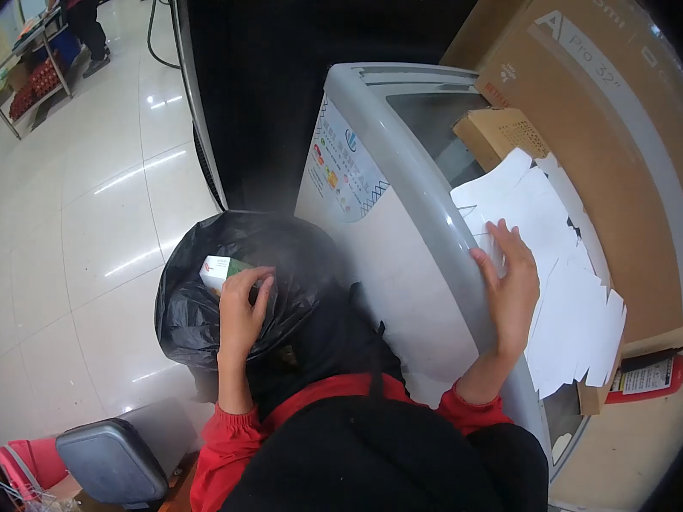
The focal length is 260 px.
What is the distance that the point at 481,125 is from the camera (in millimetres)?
348

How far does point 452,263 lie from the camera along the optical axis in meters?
0.326

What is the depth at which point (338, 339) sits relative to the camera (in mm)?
475

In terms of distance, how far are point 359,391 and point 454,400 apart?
0.498 ft

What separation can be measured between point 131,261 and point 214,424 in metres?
0.995

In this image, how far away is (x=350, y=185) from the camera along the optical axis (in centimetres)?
47.0

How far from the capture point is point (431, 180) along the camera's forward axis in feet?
1.057

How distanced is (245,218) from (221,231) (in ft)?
0.231

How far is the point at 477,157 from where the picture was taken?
0.377 m

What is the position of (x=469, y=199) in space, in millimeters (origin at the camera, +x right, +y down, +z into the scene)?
(177, -76, 328)

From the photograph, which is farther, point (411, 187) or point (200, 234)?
point (200, 234)

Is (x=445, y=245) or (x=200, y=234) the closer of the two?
(x=445, y=245)

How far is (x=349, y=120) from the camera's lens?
379 millimetres

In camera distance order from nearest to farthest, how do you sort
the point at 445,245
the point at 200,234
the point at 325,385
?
the point at 445,245, the point at 325,385, the point at 200,234

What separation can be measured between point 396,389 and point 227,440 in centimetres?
29.7

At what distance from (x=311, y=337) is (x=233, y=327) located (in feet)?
0.661

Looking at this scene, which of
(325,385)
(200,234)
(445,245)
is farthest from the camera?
(200,234)

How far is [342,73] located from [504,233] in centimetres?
33.8

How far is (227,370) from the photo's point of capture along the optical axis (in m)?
0.311

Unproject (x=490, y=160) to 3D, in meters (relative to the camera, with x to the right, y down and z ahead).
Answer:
(0.244, -0.153, 0.358)

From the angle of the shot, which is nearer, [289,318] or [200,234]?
[289,318]

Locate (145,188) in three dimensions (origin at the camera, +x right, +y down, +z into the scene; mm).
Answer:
(-916, -318, 958)

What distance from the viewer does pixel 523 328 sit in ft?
0.771
